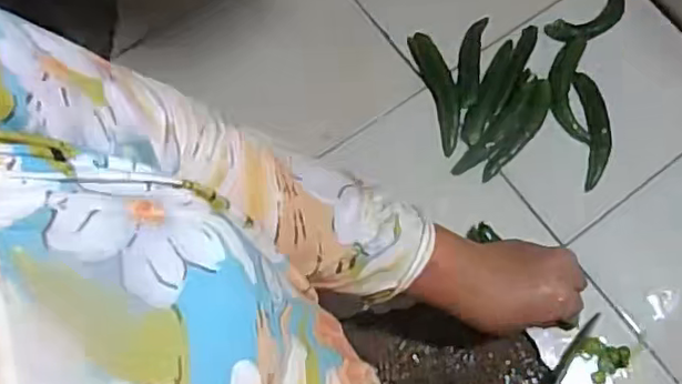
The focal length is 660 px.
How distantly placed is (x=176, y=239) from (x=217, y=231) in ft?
0.076

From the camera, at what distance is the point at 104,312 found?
0.231 meters

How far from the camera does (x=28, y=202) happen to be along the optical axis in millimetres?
230

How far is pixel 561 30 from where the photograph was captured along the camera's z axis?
64.6cm

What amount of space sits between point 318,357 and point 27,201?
17.2 cm

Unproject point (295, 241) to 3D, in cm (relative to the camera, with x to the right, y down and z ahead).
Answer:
(-2.5, 3.1, 41.8)

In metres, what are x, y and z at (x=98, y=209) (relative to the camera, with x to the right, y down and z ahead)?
(-0.082, 0.006, 0.245)

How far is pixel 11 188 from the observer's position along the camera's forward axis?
8.96 inches

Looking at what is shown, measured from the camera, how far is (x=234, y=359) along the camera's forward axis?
0.265 m

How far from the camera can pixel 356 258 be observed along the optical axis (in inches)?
17.02

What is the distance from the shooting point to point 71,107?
299mm

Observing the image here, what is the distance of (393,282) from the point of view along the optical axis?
0.447 meters

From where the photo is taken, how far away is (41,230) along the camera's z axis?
229 millimetres

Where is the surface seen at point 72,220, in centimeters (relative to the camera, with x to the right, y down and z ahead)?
(-8.8, 0.9, 23.7)
